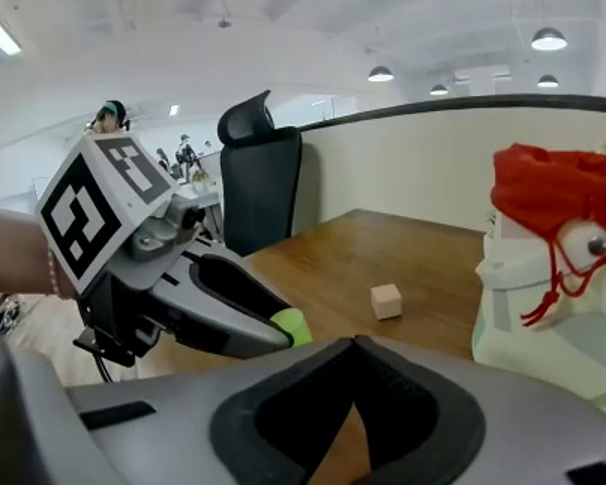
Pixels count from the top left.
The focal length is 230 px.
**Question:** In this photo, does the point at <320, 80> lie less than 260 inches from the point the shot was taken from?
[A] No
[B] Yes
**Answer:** B

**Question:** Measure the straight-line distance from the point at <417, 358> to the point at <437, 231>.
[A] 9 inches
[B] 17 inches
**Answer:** B

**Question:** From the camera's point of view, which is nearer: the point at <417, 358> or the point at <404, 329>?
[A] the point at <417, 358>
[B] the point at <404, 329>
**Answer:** A

